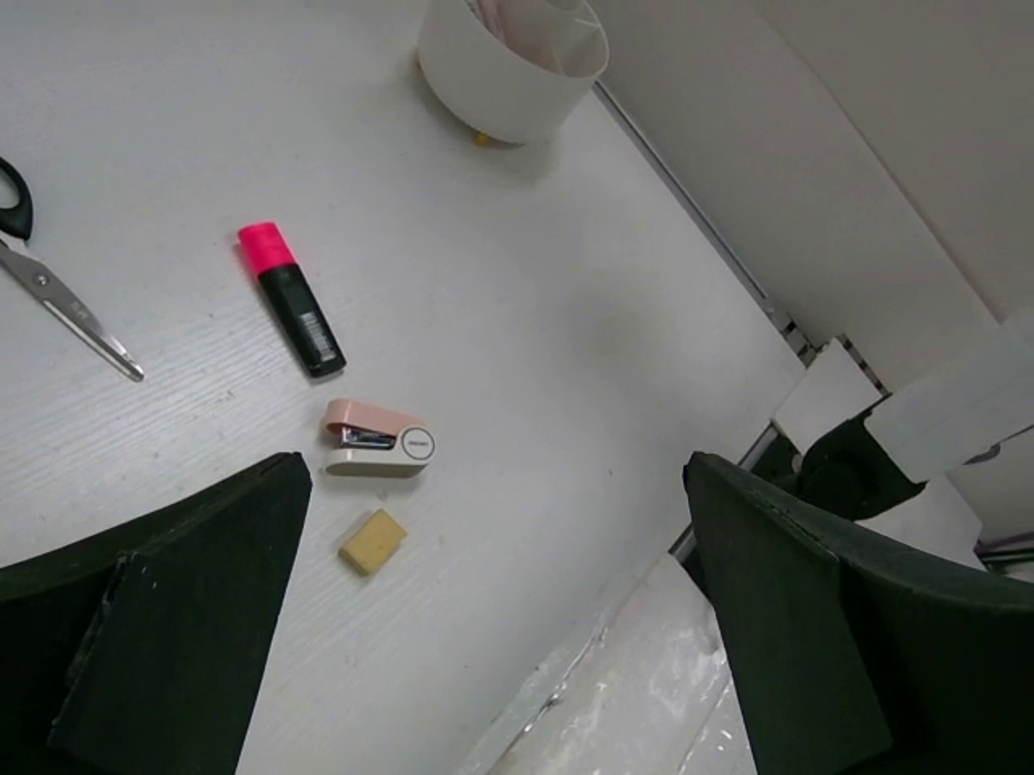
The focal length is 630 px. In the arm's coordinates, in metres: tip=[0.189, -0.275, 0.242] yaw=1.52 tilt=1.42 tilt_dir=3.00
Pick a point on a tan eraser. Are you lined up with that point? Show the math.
Tan eraser: at (372, 548)
Going straight down, the gripper lands at: (296, 619)
Gap right in the picture ≈ 0.033 m
Gap up in the picture ≈ 0.039 m
Picture right, in the arm's axes = (cos(yaw), sin(yaw)) = (cos(1.52), sin(1.52)) = (0.051, 0.999)
Picture up, in the arm's axes = (-sin(yaw), cos(yaw)) = (-0.999, 0.051)
Move = gap right × picture right + gap up × picture up = 0.033 × (0.051, 0.999) + 0.039 × (-0.999, 0.051) = (-0.037, 0.035) m
Goal = tip + move = (0.189, -0.275) + (-0.037, 0.035) = (0.152, -0.240) m
Distance to move = √((-0.037)² + 0.035²) = 0.051 m
Lined up (within 0.02 m)? 0.051 ≥ 0.02, so no
